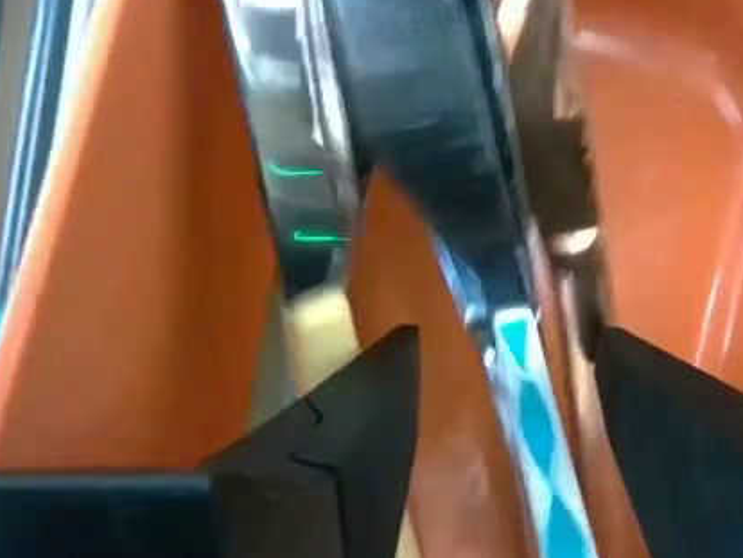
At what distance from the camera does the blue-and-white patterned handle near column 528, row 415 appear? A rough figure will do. about 10 cm
